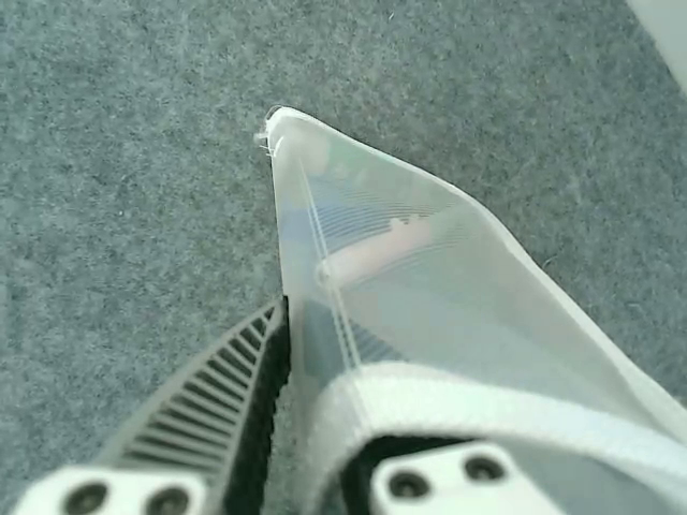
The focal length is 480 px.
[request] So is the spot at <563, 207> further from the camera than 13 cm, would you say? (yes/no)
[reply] yes
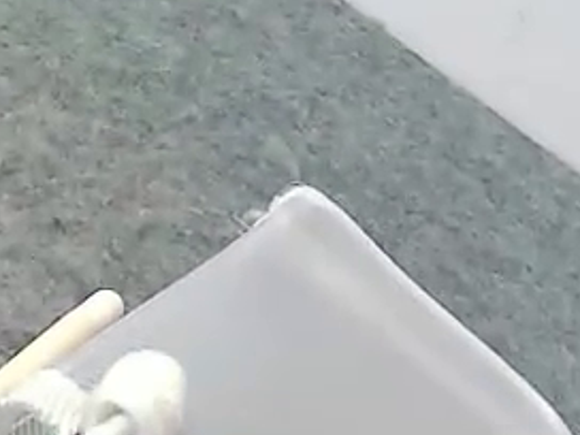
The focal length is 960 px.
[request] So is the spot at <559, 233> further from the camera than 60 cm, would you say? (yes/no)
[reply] no
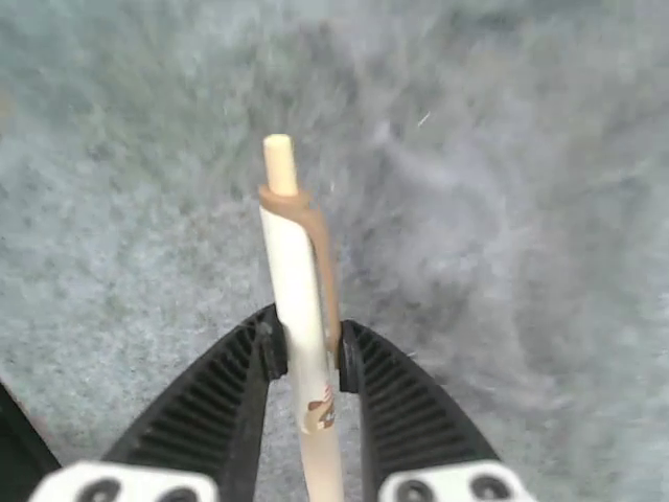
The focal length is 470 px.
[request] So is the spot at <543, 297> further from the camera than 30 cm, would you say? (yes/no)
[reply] no
